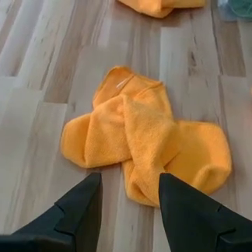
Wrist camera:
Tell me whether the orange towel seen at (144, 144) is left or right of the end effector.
With respect to the fingers, the orange towel seen at (144, 144) is located on the right.
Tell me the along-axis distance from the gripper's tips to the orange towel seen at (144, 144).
Ignoring sideways offset, the orange towel seen at (144, 144) is ahead of the fingertips along the gripper's pointing direction by 0.169 m.
